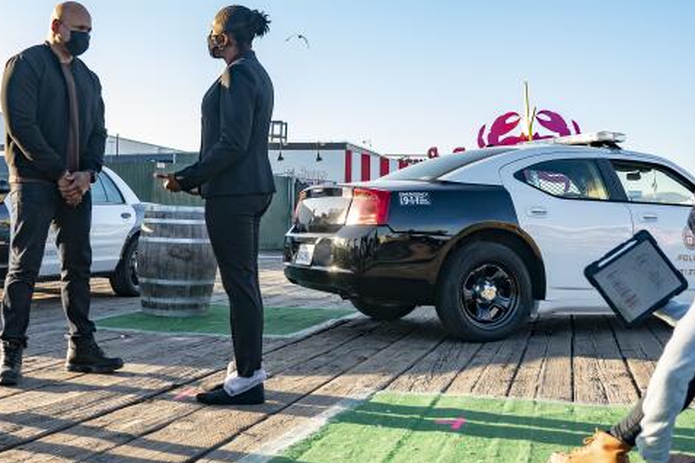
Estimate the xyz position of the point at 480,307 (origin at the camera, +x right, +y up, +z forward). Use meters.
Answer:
(1.03, -0.59, 6.52)

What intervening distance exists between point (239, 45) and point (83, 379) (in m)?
2.08

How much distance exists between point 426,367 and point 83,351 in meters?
2.10

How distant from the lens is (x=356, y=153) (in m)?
27.7

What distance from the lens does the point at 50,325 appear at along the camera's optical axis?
6.97m

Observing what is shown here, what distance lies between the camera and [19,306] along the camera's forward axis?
453cm

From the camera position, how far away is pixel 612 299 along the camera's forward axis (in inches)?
107

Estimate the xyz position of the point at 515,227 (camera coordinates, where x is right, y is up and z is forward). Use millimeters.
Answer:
(1309, 30, 6521)

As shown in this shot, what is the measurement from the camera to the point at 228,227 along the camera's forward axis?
4.15 metres

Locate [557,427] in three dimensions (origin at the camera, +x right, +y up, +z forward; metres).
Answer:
(0.96, -0.89, 3.84)

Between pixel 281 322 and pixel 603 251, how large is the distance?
287 cm

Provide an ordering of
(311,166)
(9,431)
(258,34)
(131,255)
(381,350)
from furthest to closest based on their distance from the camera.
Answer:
(311,166) → (131,255) → (381,350) → (258,34) → (9,431)

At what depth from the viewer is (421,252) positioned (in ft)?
20.5

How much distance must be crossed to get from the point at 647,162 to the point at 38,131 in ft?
16.8

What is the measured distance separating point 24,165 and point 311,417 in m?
2.13

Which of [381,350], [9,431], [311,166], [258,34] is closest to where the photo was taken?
[9,431]

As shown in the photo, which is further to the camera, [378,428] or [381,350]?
[381,350]

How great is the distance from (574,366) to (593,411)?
54.5 inches

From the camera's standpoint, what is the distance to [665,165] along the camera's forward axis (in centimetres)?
732

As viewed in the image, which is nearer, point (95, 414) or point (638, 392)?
point (95, 414)

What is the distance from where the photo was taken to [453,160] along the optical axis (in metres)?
7.00

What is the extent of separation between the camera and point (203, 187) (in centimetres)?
424
